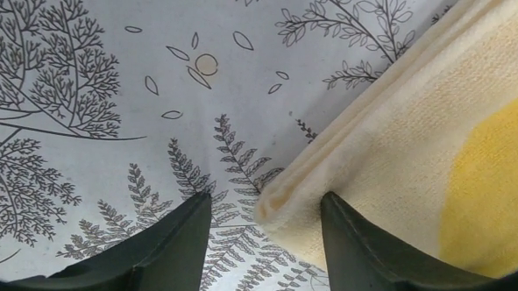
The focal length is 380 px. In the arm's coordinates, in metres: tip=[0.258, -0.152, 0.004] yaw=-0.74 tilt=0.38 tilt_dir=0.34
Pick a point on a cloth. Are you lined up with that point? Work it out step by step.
Cloth: pixel (478, 153)
Spot straight below the gripper: (265, 200)
Gap right in the image ≈ 0.081 m
Gap up in the image ≈ 0.018 m
Image right, in the arm's axes = (cos(yaw), sin(yaw)) = (cos(-0.74), sin(-0.74)) = (0.738, -0.674)
Image up, in the arm's axes = (-sin(yaw), cos(yaw)) = (0.674, 0.738)
Move = gap right · image right + gap up · image up = 0.081 · (0.738, -0.674) + 0.018 · (0.674, 0.738) = (0.072, -0.041) m
Target = tip + move = (0.258, -0.152) + (0.072, -0.041) = (0.330, -0.193) m
Distance to move = √(0.072² + (-0.041)²) = 0.083 m
Lined up (within 0.02 m)? 0.083 ≥ 0.02, so no
